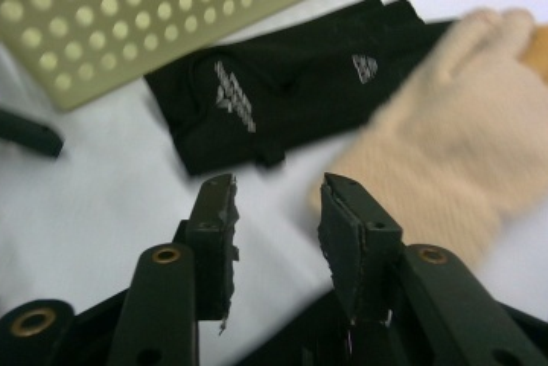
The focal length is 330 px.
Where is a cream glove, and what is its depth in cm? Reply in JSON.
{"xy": [461, 153], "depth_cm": 14.2}
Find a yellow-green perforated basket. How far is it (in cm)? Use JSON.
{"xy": [119, 38], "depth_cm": 19.2}
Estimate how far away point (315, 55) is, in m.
0.199
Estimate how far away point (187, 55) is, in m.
0.205
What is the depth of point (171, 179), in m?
0.182
